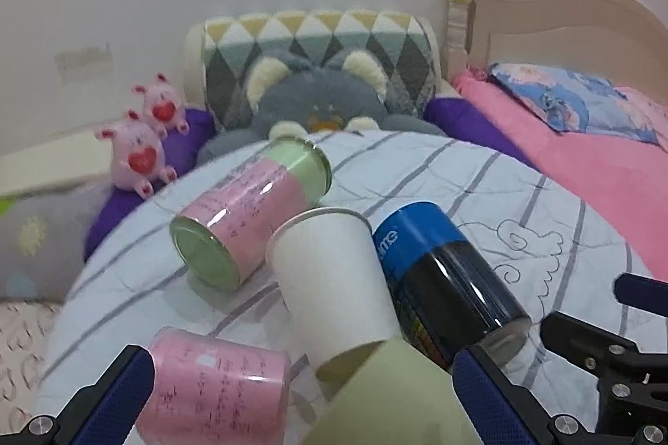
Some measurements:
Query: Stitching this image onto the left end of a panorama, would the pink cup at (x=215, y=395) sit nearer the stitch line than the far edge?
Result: no
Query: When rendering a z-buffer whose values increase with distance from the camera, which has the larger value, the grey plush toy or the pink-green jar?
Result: the grey plush toy
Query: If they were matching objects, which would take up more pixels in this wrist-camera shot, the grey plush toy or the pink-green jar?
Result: the pink-green jar
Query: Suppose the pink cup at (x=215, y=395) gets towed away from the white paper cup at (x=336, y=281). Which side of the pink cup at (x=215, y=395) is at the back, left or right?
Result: right
